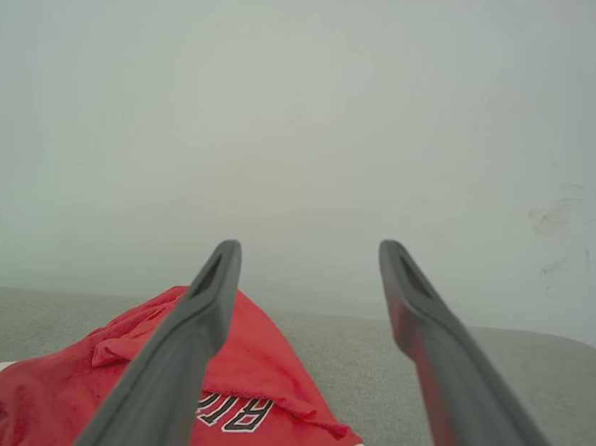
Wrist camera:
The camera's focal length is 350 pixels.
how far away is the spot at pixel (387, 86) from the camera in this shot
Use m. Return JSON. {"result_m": 0.549}
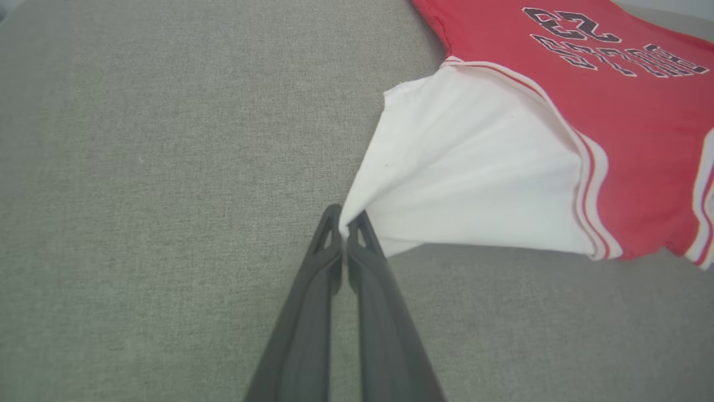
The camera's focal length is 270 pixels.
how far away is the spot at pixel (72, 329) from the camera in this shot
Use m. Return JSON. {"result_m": 0.141}
